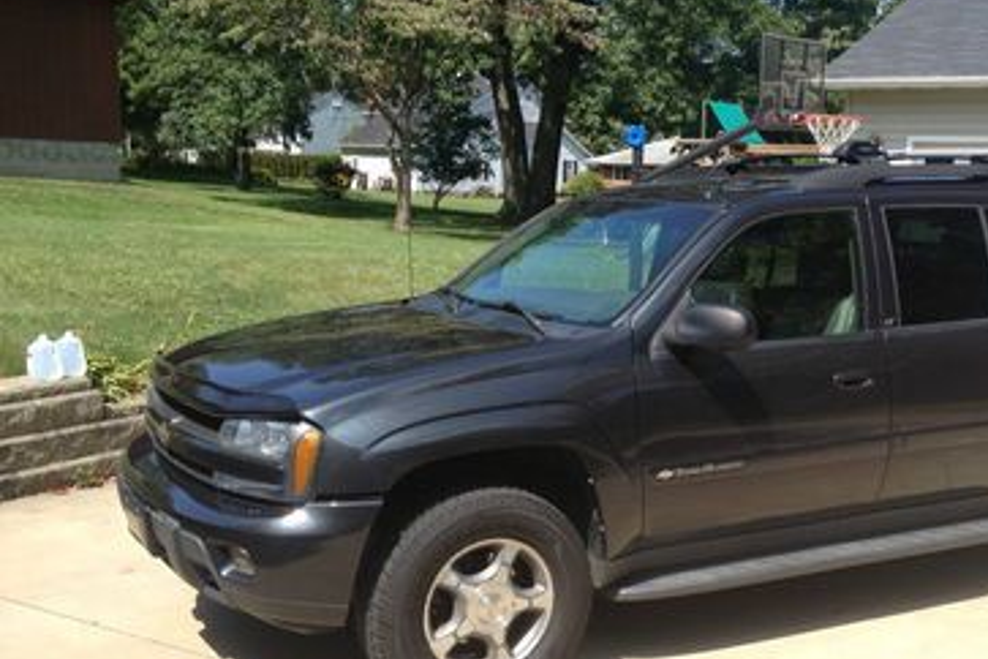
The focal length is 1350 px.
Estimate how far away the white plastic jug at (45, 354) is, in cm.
714.8
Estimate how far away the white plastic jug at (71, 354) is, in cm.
723.8
